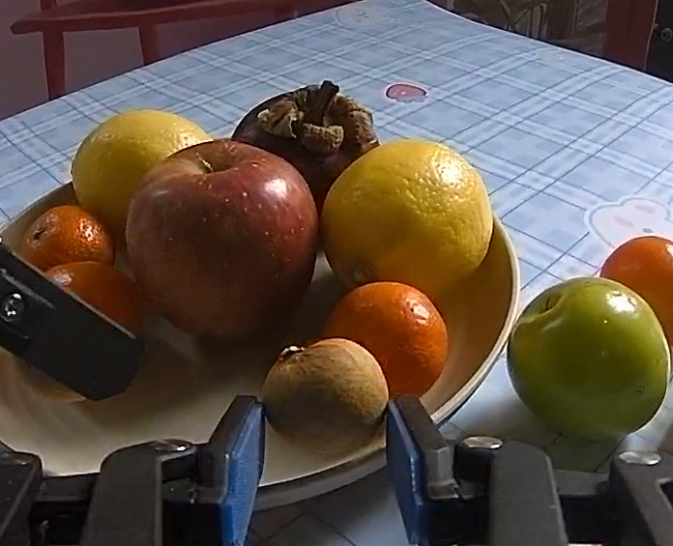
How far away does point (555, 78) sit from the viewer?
0.436 m

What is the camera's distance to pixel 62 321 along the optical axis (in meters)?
0.140

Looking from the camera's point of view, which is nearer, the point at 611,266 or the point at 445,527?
the point at 445,527

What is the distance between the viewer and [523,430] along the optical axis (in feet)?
0.670

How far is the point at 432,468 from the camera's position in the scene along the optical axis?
10.0cm

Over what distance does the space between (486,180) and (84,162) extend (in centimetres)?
18.4

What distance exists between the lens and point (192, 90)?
45.2 centimetres

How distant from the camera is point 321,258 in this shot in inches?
9.29

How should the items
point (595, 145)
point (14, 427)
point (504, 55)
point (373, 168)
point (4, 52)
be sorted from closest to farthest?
point (14, 427), point (373, 168), point (595, 145), point (504, 55), point (4, 52)

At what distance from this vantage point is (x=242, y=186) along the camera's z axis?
203 mm

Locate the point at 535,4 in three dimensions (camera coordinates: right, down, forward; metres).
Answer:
(0.289, -0.383, 0.974)

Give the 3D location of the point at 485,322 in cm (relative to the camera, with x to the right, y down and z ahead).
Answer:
(4.3, 1.5, 21.0)

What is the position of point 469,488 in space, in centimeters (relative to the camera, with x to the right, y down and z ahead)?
(1.8, 3.0, 9.6)

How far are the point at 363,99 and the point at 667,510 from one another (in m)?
0.372

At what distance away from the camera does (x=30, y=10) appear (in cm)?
77.5

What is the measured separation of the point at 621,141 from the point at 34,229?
29.1cm

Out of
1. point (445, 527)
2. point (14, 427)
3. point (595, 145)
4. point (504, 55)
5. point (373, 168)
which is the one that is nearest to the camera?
point (445, 527)

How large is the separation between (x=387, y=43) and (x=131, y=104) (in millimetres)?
188

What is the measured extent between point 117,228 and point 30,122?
0.231 meters

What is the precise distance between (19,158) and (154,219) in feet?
0.783

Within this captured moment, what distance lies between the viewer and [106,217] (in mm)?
249

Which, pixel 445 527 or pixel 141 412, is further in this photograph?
pixel 141 412

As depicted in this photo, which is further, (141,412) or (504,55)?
(504,55)
